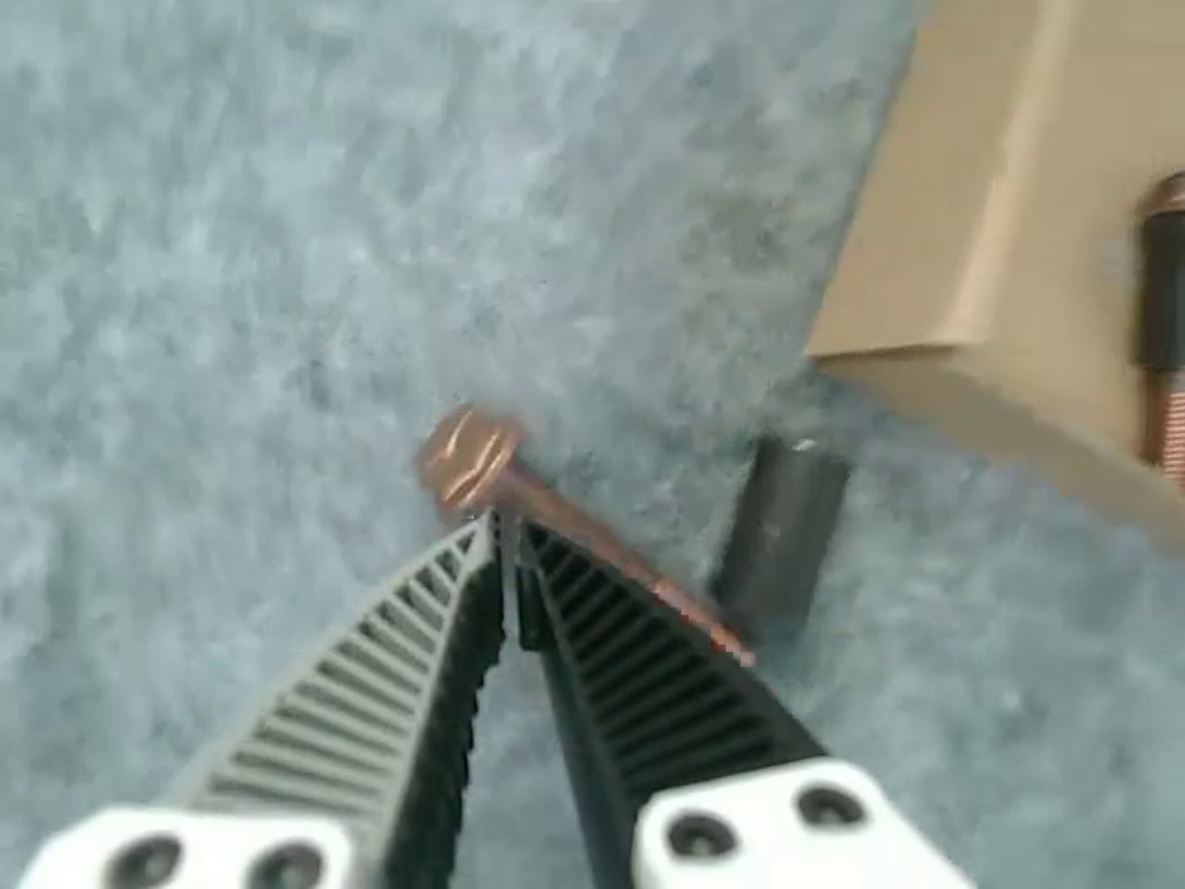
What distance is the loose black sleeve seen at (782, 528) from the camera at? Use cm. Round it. 15 centimeters
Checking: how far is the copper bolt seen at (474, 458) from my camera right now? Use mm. 133 millimeters
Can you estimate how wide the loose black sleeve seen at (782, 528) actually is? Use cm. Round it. 2 centimeters
